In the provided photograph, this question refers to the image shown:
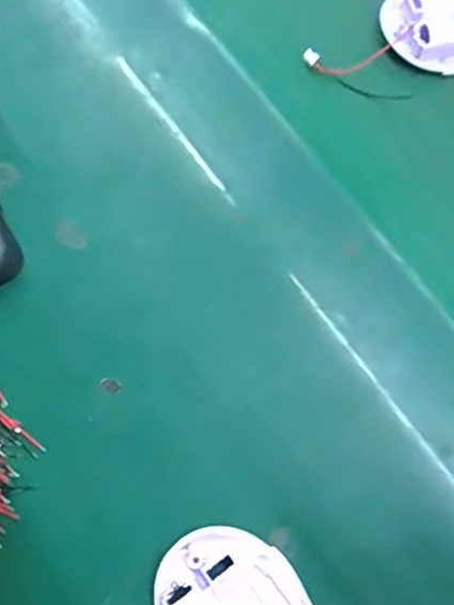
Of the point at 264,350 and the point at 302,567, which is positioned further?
the point at 264,350

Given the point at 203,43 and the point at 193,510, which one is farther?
the point at 203,43

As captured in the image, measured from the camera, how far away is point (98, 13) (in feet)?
1.233

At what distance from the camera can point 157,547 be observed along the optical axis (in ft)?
0.963

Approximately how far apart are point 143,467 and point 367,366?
120 millimetres

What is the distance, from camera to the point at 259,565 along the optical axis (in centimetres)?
28.4

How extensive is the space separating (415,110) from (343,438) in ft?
0.608

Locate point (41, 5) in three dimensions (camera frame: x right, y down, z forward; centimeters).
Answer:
(-10.6, -16.8, 37.8)

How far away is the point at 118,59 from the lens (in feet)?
1.191

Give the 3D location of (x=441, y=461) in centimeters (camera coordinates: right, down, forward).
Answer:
(10.1, 7.5, 29.8)

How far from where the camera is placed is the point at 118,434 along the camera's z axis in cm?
31.1

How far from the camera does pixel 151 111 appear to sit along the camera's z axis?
35.6 centimetres

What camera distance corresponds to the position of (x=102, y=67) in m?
0.364

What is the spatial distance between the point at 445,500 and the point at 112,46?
0.295 meters

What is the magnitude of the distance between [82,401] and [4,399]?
0.039 meters

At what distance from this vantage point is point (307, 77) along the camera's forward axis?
0.367 m

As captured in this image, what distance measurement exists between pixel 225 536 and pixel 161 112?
0.735 ft

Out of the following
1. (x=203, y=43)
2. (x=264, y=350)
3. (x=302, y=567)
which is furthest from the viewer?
(x=203, y=43)

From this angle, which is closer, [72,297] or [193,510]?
[193,510]

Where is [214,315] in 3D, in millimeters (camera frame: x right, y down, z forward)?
(-6, 7, 326)

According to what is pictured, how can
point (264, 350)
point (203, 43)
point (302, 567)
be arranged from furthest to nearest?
point (203, 43) > point (264, 350) > point (302, 567)

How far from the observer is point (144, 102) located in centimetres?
35.7
